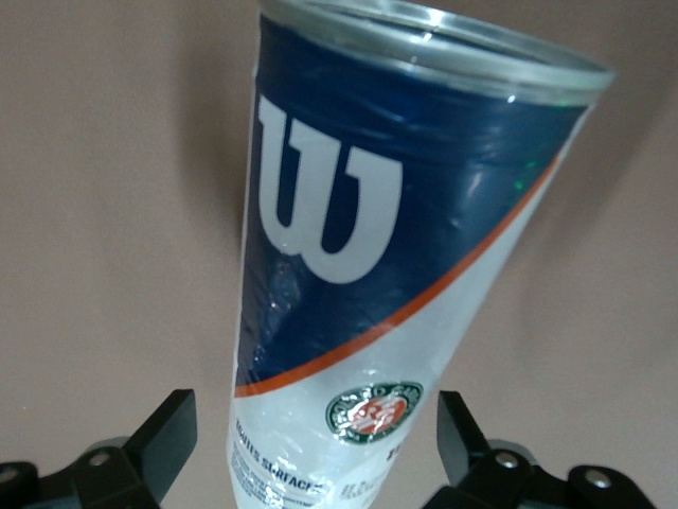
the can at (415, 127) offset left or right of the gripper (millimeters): right 22
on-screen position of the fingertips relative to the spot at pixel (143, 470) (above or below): above
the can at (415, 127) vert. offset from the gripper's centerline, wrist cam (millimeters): up 92
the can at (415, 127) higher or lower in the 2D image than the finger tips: higher
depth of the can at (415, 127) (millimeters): 67
